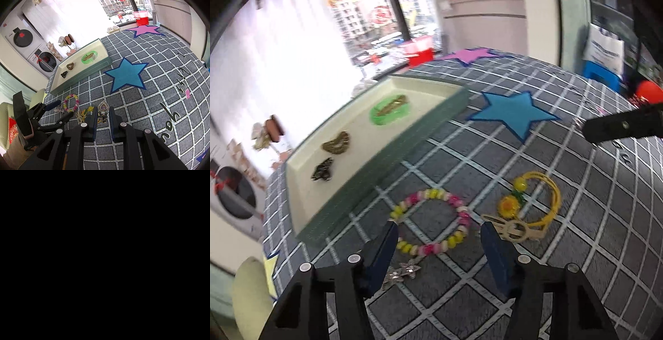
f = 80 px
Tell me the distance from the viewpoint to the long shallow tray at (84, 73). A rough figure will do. 26cm
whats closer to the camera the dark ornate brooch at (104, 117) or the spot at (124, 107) the dark ornate brooch at (104, 117)
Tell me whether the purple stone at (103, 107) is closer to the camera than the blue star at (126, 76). yes
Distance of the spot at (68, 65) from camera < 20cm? no
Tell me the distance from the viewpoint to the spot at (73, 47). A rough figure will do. 171cm
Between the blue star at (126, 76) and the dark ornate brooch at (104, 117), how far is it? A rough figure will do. 13cm
